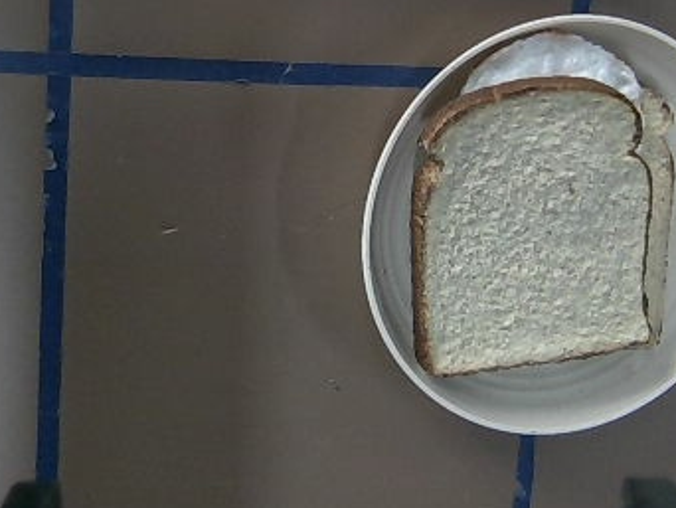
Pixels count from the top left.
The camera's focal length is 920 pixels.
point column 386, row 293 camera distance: 43.0 centimetres.
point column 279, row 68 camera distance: 40.7 centimetres.
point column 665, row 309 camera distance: 48.4 centimetres.
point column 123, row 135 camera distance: 39.7 centimetres.
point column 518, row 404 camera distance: 46.6 centimetres.
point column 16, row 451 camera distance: 42.1 centimetres.
